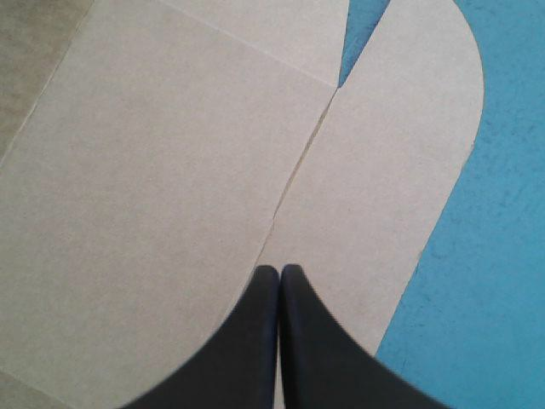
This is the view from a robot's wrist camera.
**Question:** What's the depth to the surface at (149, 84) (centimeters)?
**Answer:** 30.2 cm from the camera.

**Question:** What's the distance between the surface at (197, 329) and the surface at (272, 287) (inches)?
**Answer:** Roughly 7.8 in in a straight line.

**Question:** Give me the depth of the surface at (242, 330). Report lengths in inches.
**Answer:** 3.3 in or so.

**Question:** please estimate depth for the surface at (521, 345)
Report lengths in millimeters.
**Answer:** About 279 mm from the camera.

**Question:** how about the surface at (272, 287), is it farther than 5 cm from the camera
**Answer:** yep

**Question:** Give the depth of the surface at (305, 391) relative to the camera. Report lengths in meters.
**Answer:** I'd say 0.064 m.

